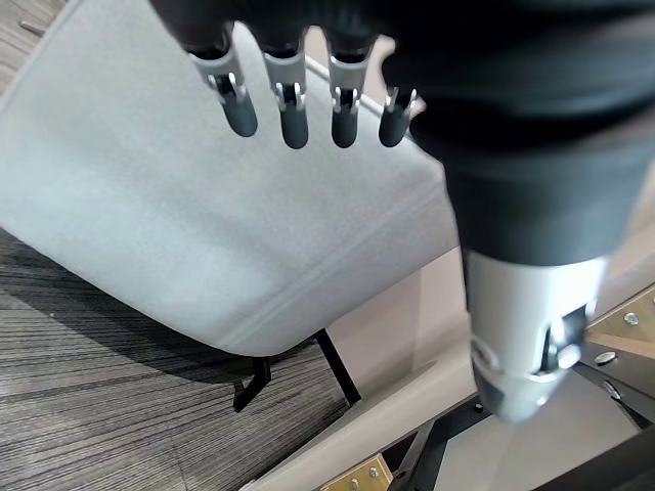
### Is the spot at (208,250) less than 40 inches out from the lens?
yep

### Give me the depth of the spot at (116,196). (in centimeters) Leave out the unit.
39.2

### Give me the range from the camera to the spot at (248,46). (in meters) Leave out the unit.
0.330

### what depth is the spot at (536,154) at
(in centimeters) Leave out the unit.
5.2

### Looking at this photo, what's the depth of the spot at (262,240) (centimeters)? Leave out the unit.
44.7

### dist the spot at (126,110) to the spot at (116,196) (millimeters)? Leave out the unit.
103

